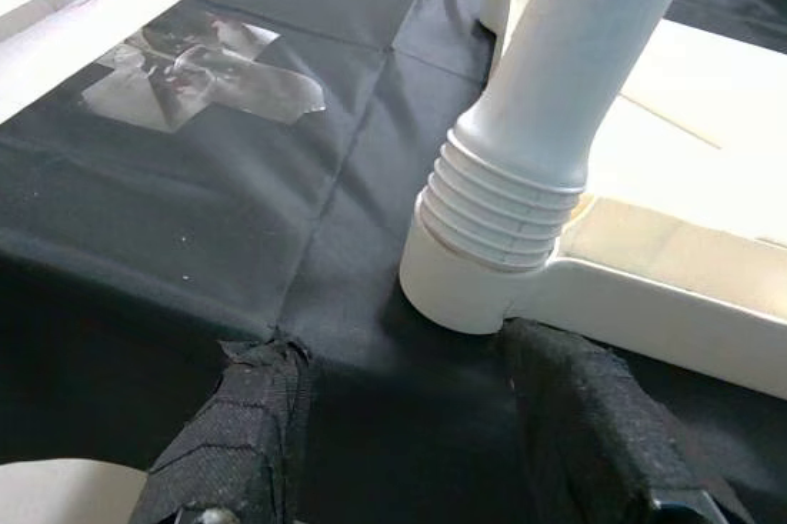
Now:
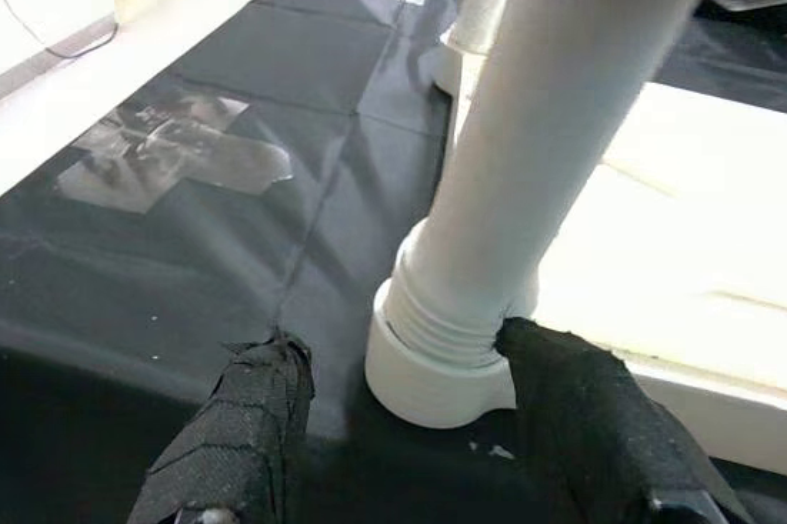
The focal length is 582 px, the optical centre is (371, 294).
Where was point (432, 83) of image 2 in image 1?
[474, 22]
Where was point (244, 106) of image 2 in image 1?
[275, 36]
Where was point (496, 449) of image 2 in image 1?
hidden
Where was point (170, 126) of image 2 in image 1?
[199, 50]
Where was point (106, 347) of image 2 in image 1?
[133, 265]
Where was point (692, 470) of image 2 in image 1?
on the gripper
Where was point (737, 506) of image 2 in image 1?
on the gripper
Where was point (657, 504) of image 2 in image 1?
on the gripper
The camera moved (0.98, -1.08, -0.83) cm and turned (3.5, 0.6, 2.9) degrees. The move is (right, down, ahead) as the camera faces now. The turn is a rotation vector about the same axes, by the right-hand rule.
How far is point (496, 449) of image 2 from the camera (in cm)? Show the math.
Same point in image 1: hidden, so can't triangulate
Depth by eye ≈ 17.7 cm
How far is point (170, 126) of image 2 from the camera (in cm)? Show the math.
Same point in image 1: (199, 50)
Lens distortion: small
Without the rotation = (199, 50) rotated by (-3.5, -0.6, -2.9) degrees = (185, 99)
Shift in y = 99 - 126 = -27 px
Pixels from centre = 99 - 294 = -195 px
Depth = (focal length * move down - pixels from centre * move ahead) / shift = (582 * (-1.08) - (-195) * (-0.83)) / (-27) = (-628.56 - 161.85) / (-27) = -790.41 / (-27) = 29.3 cm
